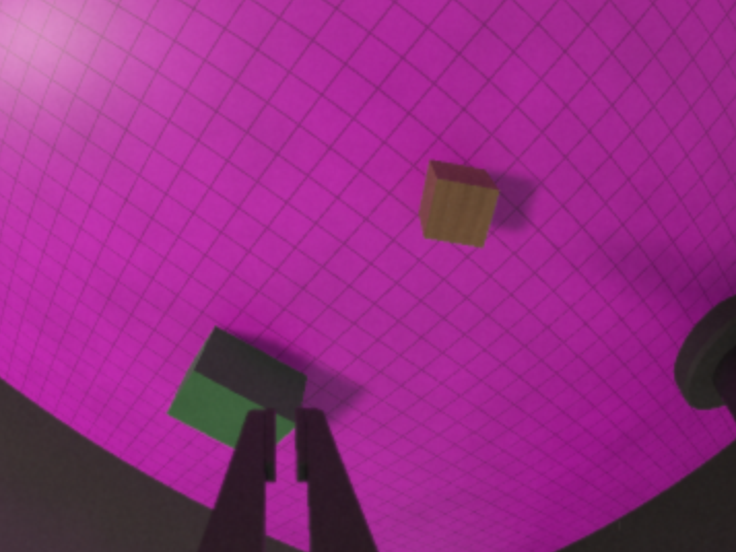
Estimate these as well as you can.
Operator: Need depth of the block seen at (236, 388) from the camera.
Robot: 23.9 cm.
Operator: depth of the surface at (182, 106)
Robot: 19.6 cm.
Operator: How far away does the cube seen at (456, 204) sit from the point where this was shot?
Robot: 19.2 cm.
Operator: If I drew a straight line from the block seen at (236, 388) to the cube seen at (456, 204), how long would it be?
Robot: 14.8 cm.
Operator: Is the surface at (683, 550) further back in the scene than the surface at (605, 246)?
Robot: Yes.
